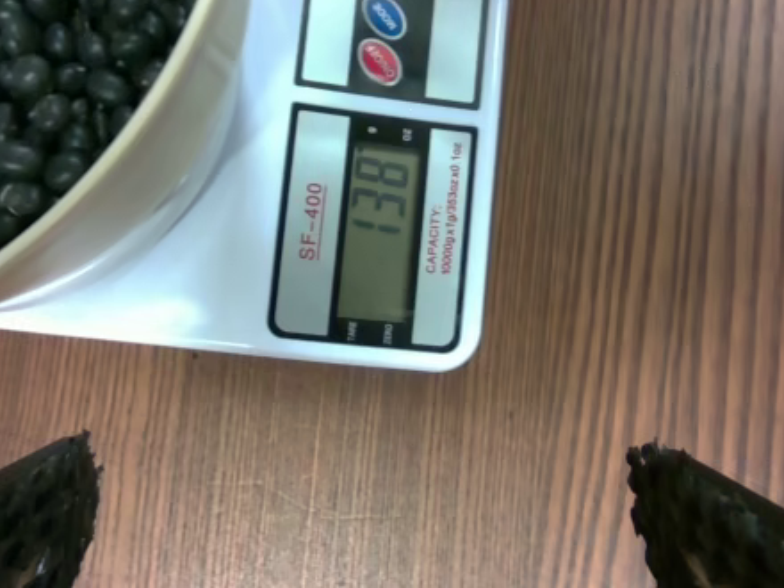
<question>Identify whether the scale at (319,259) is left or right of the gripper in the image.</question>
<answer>Left.</answer>
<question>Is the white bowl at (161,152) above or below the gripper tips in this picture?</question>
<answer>Above.</answer>
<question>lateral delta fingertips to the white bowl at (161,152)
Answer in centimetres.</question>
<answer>Left 3.7cm.</answer>
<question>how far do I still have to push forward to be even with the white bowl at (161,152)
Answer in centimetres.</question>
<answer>Roughly 2.7cm.</answer>
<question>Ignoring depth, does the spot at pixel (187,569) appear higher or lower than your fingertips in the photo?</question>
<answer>Lower.</answer>
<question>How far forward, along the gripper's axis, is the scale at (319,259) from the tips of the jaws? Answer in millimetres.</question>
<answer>Roughly 80mm.</answer>
